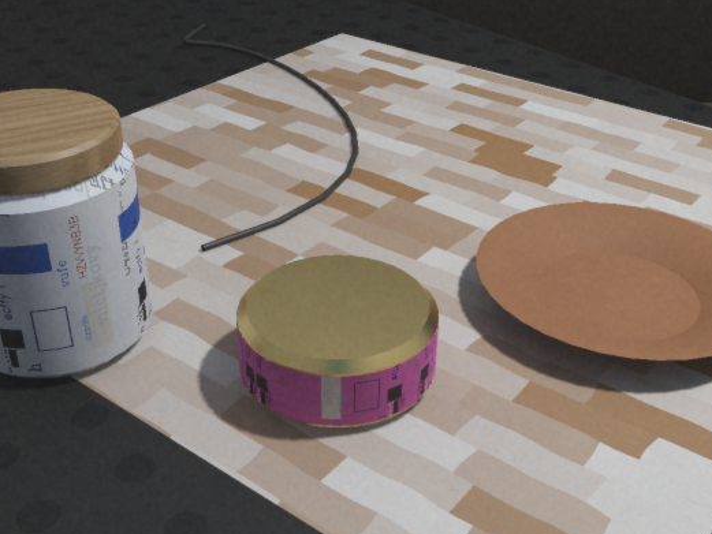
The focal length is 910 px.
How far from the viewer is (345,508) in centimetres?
33.0

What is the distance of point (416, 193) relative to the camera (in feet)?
1.77

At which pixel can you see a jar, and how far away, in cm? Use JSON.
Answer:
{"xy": [38, 230], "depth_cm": 34.7}

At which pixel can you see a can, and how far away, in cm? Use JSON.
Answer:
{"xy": [338, 340], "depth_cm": 35.7}

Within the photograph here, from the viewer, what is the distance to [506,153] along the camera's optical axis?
1.936 feet

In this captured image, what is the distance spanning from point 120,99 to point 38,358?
0.33 meters

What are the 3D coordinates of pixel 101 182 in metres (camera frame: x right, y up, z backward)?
(-0.100, 0.033, -0.359)

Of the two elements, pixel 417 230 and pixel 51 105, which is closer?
pixel 51 105

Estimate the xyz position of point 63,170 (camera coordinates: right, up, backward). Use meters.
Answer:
(-0.111, 0.037, -0.343)

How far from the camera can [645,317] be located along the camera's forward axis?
1.403 ft

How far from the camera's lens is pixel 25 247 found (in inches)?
13.74

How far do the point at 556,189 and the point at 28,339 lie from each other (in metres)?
0.32

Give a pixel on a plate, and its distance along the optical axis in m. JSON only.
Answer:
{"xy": [626, 280], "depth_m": 0.455}

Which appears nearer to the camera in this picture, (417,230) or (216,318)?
(216,318)

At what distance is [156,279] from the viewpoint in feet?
1.50

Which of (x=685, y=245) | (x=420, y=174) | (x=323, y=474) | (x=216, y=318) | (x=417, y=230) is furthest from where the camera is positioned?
(x=420, y=174)

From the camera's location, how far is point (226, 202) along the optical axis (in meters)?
0.53

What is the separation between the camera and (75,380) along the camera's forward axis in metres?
0.39

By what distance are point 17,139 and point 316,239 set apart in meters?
0.18

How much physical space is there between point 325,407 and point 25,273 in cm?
12.9
